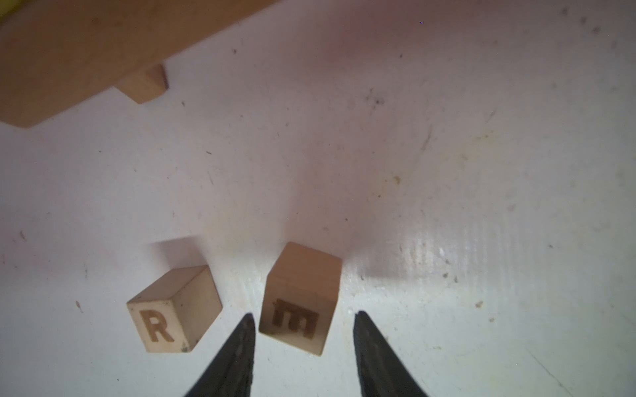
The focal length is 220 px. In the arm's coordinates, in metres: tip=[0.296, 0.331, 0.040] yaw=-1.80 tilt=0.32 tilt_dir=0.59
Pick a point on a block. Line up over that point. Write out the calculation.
Block: at (303, 277)
Spot straight below the gripper: (310, 325)
Offset right in the image ≈ -0.005 m
Offset up in the image ≈ 0.016 m
Image right, in the arm's axes = (cos(yaw), sin(yaw)) = (cos(-1.80), sin(-1.80)) = (-0.227, -0.974)
Image up, in the arm's axes = (-sin(yaw), cos(yaw)) = (0.974, -0.227)
Move = offset right × image right + offset up × image up = -0.005 × (-0.227, -0.974) + 0.016 × (0.974, -0.227) = (0.017, 0.001) m
New position = tip + move = (0.296, 0.331) + (0.017, 0.001) = (0.313, 0.332) m
Distance to move = √(0.017² + 0.001²) = 0.017 m
Lined up before moving (within 0.02 m)? 0.017 < 0.02, so yes
